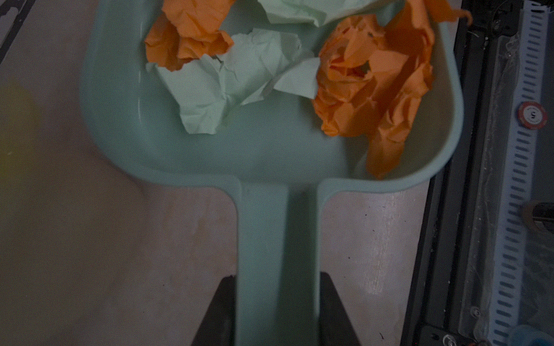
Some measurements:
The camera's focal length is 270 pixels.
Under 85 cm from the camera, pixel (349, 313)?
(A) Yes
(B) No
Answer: (A) Yes
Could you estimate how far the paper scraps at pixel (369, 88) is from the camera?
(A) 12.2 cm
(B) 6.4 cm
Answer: (A) 12.2 cm
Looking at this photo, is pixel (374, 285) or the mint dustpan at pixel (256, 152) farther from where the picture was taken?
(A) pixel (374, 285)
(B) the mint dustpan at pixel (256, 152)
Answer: (A) pixel (374, 285)
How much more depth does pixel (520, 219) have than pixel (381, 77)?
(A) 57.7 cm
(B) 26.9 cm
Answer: (B) 26.9 cm
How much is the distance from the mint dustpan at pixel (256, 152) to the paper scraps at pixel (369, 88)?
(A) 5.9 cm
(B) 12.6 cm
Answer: (A) 5.9 cm
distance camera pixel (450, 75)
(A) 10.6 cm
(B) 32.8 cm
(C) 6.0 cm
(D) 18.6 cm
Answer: (A) 10.6 cm
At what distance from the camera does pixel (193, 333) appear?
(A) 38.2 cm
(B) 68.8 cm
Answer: (A) 38.2 cm
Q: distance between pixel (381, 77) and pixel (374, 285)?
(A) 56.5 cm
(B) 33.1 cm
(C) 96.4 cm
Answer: (B) 33.1 cm
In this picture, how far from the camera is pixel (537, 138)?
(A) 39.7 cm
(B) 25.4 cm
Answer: (A) 39.7 cm
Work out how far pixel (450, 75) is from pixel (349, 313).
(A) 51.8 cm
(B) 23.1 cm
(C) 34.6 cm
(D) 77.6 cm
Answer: (C) 34.6 cm
